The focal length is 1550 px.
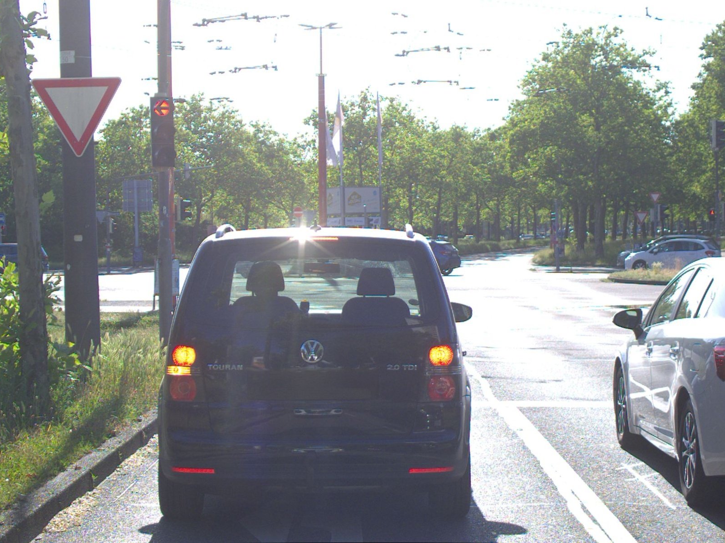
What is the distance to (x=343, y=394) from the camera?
8.03 m

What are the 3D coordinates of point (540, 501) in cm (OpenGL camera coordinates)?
(105, -135, -918)

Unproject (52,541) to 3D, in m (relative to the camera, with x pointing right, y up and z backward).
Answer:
(-1.59, -1.39, -8.00)

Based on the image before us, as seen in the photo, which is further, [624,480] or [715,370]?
[624,480]

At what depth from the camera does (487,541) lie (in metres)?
8.11

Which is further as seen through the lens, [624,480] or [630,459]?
[630,459]

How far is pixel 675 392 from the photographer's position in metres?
9.76

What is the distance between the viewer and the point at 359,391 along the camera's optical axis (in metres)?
8.04

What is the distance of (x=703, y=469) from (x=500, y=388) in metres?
7.62

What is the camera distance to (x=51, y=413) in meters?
11.6

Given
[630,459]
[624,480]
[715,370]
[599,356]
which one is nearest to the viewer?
[715,370]

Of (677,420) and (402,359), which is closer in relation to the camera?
(402,359)

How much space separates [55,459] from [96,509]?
45.2 inches

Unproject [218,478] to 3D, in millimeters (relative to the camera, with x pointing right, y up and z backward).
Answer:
(-739, -1062, -7986)

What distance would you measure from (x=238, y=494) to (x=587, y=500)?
7.24 ft

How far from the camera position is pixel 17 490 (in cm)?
859

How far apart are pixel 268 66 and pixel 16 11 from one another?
20671 mm

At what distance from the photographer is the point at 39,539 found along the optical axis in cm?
784

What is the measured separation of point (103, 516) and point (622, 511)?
9.62ft

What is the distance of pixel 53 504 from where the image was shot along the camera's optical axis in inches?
332

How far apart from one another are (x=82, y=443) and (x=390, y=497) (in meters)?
3.09

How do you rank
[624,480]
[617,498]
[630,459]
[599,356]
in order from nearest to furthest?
[617,498] < [624,480] < [630,459] < [599,356]

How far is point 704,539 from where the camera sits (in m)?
8.13
